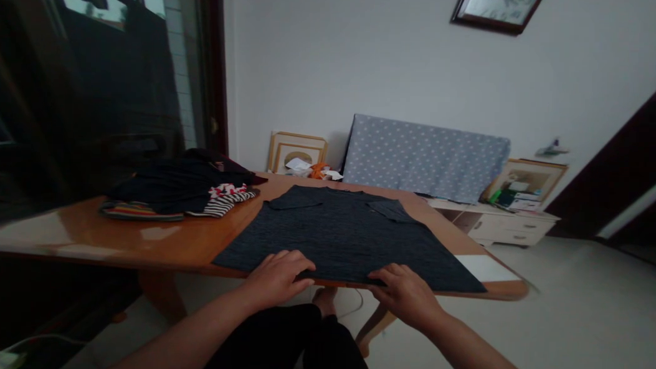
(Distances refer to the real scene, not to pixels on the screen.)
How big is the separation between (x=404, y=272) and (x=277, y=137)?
1.712 m

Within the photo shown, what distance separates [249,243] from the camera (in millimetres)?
466

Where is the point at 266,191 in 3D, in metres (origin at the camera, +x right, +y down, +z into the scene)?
(-0.253, 0.042, 0.821)

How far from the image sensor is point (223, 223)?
1.777 feet

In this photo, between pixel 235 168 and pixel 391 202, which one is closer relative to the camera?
pixel 235 168

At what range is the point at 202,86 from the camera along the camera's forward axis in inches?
52.09

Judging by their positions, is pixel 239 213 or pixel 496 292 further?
pixel 239 213

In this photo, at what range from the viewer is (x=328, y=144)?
5.808 feet

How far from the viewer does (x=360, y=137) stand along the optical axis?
1.512m

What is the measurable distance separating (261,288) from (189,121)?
1.685 m

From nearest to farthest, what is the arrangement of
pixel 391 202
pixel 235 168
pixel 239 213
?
1. pixel 239 213
2. pixel 235 168
3. pixel 391 202

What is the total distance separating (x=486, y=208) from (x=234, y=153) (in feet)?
7.711

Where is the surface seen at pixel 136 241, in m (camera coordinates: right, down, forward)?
(-0.440, 0.176, 0.459)

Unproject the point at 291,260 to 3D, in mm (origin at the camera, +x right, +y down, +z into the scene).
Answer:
(-67, 188, 362)

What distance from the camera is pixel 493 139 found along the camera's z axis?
1582 millimetres

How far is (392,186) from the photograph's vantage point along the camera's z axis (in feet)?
5.678

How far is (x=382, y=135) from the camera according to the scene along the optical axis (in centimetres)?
151.9

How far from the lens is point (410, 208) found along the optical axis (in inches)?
32.84

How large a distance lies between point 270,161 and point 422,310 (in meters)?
1.806

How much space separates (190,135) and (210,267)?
1.525 metres

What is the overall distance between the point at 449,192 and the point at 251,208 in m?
1.808

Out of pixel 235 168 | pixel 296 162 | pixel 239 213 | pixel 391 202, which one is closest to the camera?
pixel 239 213
